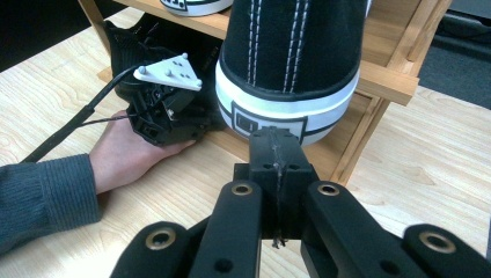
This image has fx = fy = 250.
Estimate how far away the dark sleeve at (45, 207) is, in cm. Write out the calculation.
Actual span ≈ 7.8 cm
Edges: (39, 163), (49, 233)
Apparent span = √((49 - 39)² + (233 - 163)²) = 71 px
Distance = focal length × actual span / apparent span = 250 × 7.8 / 71 = 27.5 cm
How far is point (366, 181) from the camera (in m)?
0.328
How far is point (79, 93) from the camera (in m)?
0.448
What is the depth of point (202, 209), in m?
0.313
